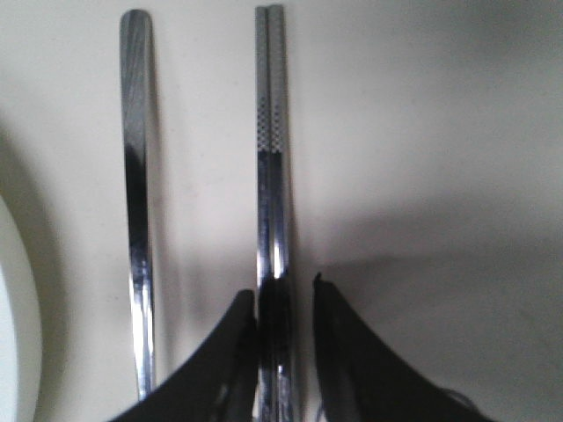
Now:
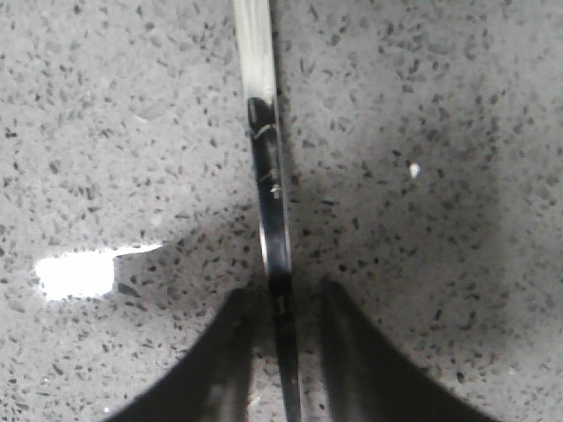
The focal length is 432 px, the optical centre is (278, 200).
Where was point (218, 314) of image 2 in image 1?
on the gripper
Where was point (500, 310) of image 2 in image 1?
out of view
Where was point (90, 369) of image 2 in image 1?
out of view
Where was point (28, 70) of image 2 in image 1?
out of view
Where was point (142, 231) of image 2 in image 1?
out of view
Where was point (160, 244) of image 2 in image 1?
out of view
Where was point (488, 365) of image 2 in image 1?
out of view
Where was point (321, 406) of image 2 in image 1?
out of view
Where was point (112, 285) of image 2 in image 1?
out of view
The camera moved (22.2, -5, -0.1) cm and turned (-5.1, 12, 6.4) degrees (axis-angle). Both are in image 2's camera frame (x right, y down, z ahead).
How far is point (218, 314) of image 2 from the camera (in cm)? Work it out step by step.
Same point in image 1: it moves with the camera, so can't triangulate
Depth by eye ≈ 9.8 cm
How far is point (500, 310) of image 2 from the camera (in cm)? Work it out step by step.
Same point in image 1: out of view, so can't triangulate
Depth by eye ≈ 12.6 cm
